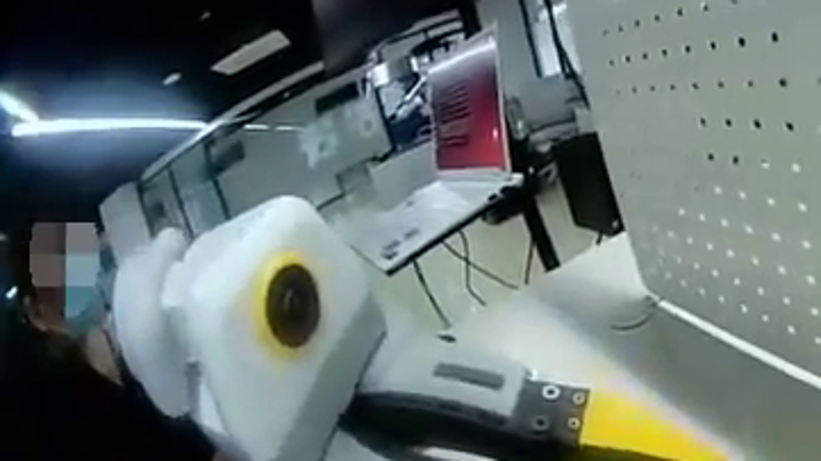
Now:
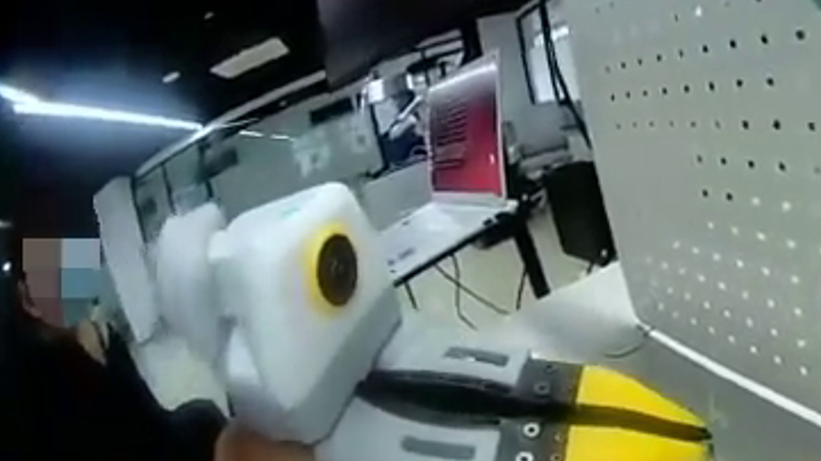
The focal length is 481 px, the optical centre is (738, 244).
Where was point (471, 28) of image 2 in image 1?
[468, 5]
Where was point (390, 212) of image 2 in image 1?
[396, 193]
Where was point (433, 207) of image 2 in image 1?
[438, 186]
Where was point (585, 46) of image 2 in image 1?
[581, 12]
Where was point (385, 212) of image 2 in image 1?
[392, 193]
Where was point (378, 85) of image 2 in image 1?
[382, 69]
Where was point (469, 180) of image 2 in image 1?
[473, 157]
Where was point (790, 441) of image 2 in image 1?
[803, 412]
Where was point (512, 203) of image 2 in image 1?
[518, 176]
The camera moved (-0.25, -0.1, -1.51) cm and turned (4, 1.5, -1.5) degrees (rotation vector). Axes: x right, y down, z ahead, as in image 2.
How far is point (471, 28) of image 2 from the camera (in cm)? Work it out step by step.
In image 1: (468, 5)
Lens distortion: too large to triangulate
Estimated depth ≈ 68.4 cm
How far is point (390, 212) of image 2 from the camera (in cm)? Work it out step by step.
In image 1: (396, 193)
Lens distortion: too large to triangulate
Estimated depth ≈ 349.9 cm
